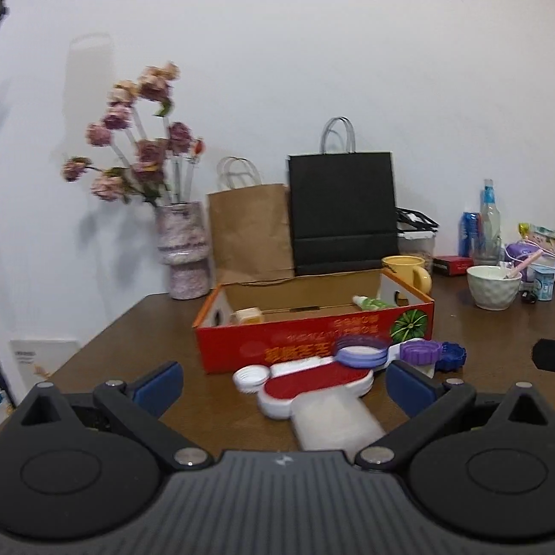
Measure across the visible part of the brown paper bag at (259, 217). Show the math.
Physical size ≈ 20.5 cm
Edge pixels: (209, 222), (288, 215)
Apparent size = √((288 − 209)² + (222 − 215)²) = 79 px
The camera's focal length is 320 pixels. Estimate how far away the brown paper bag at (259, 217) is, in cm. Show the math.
Distance = focal length × physical size / apparent size = 320 × 20.5 / 79 = 83.0 cm
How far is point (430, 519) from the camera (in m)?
0.040
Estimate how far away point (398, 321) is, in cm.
40.6
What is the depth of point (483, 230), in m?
0.789
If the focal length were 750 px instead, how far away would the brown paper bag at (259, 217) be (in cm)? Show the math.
Distance = focal length × physical size / apparent size = 750 × 20.5 / 79 = 194.6 cm
